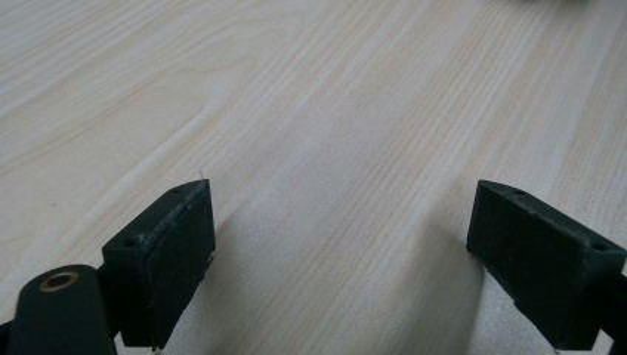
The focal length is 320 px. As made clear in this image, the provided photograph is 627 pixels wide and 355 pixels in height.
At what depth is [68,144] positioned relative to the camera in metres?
0.12

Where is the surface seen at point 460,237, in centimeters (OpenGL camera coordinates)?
(4.8, -1.9, -10.4)

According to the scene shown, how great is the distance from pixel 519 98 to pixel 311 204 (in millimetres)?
98

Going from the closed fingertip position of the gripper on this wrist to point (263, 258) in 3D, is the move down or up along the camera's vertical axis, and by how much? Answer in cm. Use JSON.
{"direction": "down", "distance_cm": 1.8}

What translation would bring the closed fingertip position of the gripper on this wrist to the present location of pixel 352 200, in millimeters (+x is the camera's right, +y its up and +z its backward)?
(4, 0, 4)

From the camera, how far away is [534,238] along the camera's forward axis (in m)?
0.07

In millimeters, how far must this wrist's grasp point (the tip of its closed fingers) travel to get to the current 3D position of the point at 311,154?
20

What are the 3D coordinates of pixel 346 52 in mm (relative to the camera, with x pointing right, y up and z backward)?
(15, 56, -144)

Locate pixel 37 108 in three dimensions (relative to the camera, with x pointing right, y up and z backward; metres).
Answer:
(-0.112, 0.028, -0.129)

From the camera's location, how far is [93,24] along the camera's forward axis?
15.4cm

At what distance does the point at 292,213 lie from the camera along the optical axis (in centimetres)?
10.8

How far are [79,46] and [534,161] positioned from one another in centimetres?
19.9

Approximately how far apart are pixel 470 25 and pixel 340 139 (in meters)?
0.09

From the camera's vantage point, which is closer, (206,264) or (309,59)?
(206,264)

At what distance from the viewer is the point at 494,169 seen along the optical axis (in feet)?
0.38

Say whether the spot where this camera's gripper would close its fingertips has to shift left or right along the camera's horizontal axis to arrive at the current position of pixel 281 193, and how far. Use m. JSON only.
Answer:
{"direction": "left", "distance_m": 0.021}

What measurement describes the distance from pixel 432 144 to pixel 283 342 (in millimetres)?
85

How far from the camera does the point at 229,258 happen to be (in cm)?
10.1

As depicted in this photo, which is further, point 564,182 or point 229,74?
point 229,74

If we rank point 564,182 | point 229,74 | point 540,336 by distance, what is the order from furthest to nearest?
1. point 229,74
2. point 564,182
3. point 540,336

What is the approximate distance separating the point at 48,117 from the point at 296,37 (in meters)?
0.11

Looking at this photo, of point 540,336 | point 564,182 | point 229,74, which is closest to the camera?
point 540,336

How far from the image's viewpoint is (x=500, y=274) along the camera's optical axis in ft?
0.26

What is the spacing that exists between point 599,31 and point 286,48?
0.482ft

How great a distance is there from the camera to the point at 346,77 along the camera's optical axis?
137mm

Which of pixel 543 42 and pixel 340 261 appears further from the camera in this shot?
pixel 543 42

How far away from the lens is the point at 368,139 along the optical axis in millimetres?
122
